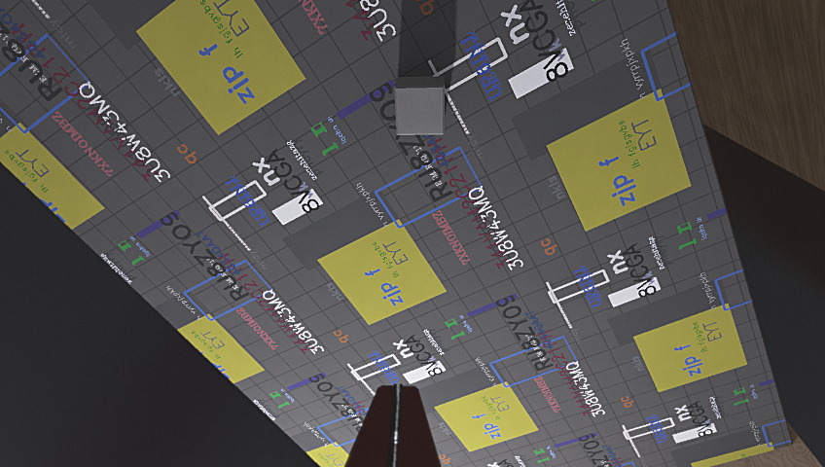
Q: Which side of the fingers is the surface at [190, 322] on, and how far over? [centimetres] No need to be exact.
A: left: 25 centimetres
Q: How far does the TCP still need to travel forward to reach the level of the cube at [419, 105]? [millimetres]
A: 253 millimetres
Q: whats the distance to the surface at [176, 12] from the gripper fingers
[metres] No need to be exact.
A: 0.35 metres
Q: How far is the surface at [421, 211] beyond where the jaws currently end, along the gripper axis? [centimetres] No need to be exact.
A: 29 centimetres
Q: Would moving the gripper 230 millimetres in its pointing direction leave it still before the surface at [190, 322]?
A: yes
